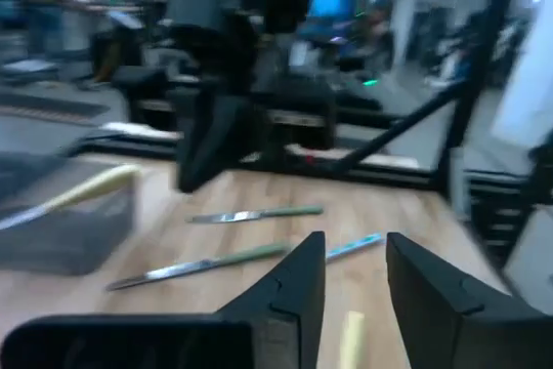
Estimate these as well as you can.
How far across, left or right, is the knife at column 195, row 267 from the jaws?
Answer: About 0.18 meters left.
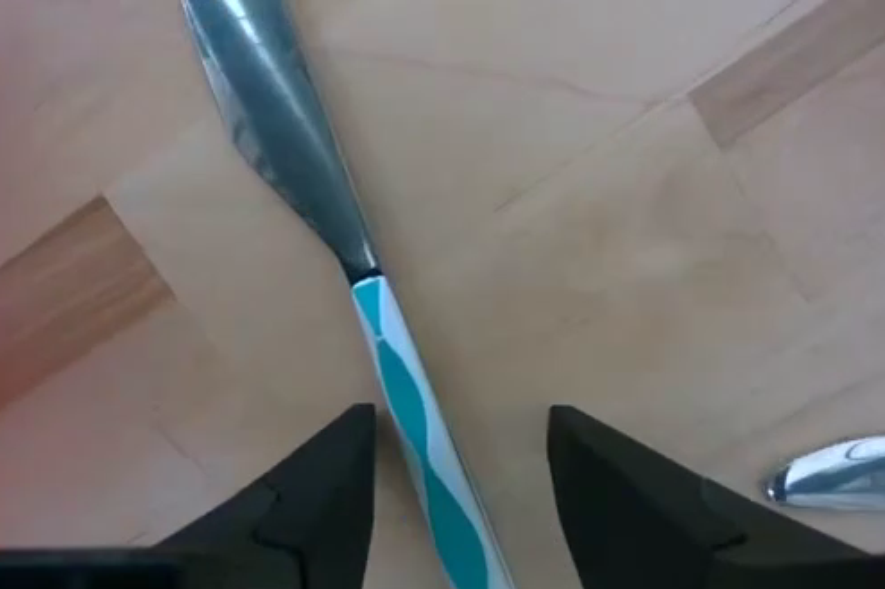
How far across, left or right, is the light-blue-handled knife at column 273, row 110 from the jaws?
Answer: About 0.03 meters left.
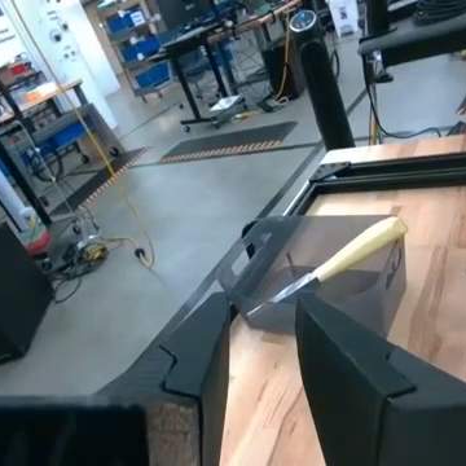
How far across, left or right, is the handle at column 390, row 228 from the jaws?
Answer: About 0.16 meters right.
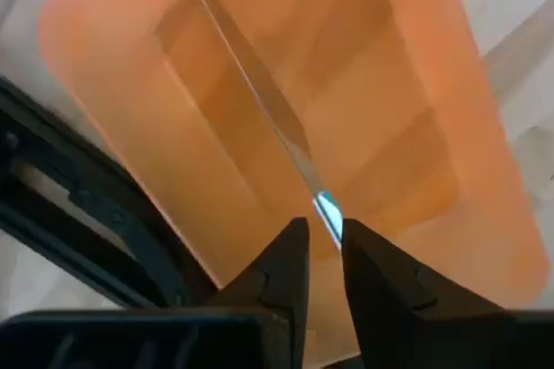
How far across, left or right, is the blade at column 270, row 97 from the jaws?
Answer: About 0.02 meters left.
